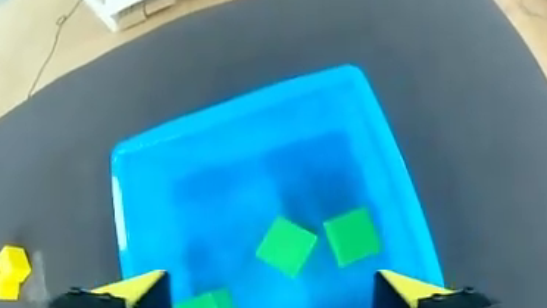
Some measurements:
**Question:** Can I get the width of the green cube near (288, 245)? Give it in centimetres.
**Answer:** 2.8

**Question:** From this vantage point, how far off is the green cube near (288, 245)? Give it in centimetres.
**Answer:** 18.9

